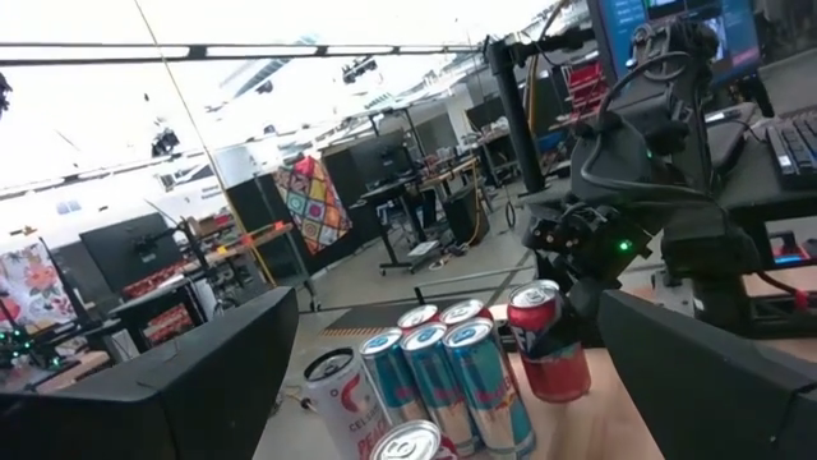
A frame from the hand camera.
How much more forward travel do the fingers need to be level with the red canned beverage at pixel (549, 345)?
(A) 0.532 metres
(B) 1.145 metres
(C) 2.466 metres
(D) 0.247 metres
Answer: (D)
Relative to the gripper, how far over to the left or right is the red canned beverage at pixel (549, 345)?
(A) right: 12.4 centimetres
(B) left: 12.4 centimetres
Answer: (A)
